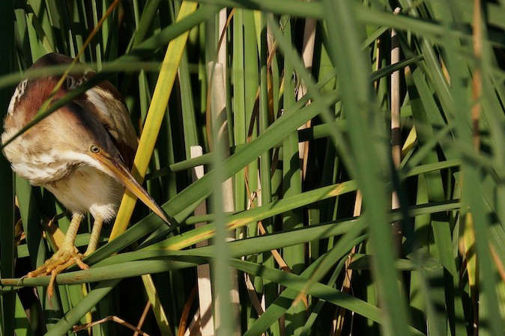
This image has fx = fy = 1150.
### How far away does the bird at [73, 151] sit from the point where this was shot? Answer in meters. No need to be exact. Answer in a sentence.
It's roughly 0.60 m from the lens.

